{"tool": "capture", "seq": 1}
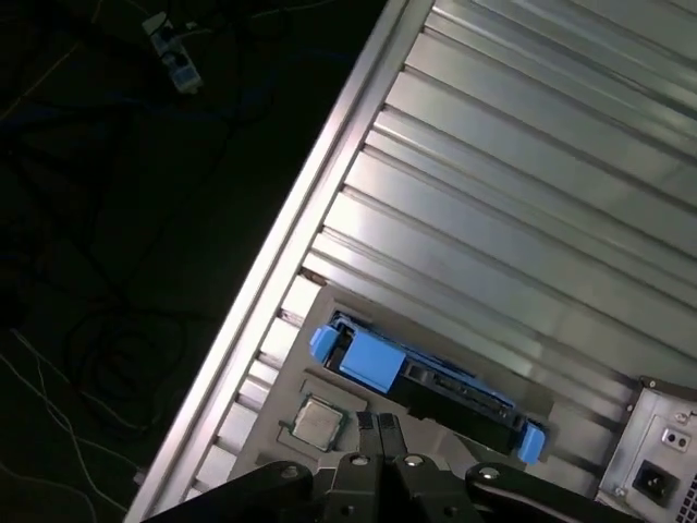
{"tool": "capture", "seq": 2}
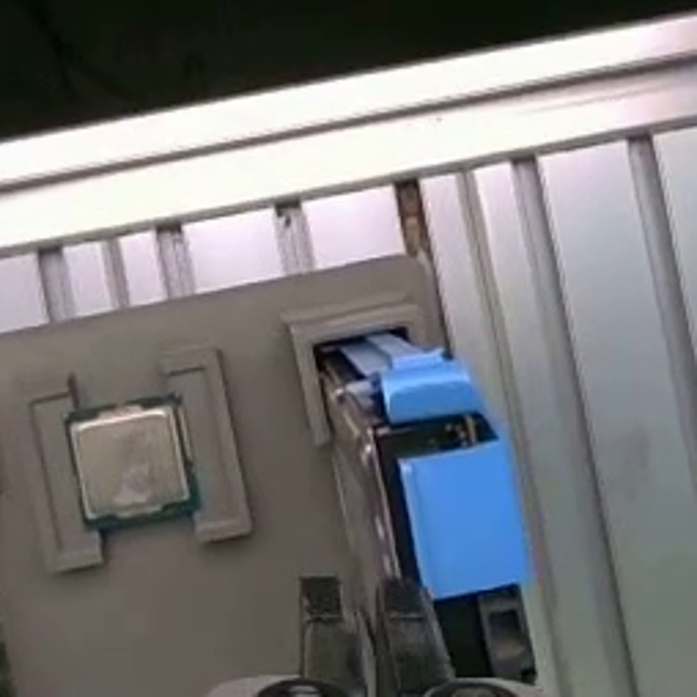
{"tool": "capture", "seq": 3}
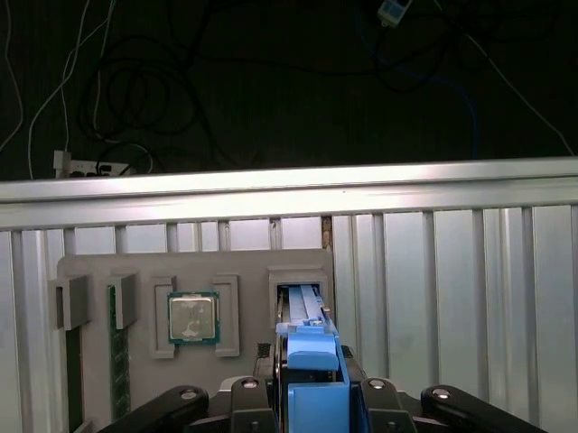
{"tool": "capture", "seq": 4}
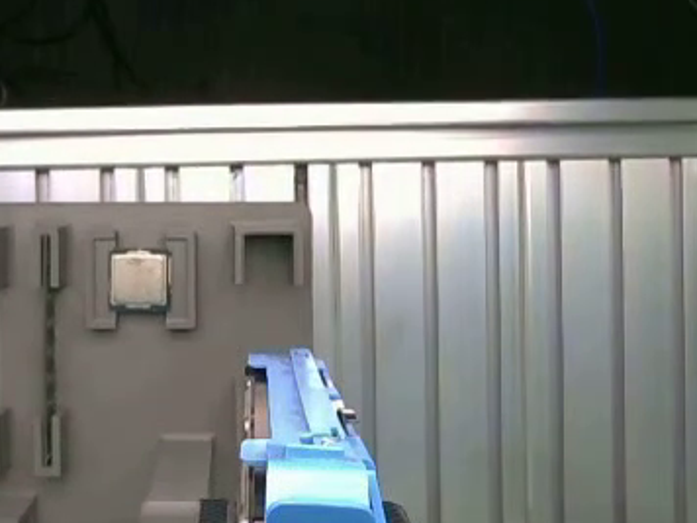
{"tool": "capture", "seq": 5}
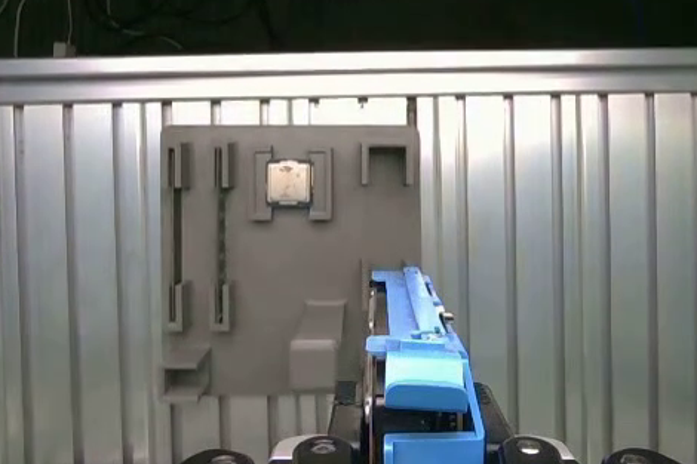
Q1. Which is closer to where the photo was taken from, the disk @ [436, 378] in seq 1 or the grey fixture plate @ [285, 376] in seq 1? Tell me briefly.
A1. Looks like the disk.

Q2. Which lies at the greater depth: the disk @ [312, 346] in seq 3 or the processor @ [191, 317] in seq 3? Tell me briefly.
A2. Farther: the processor

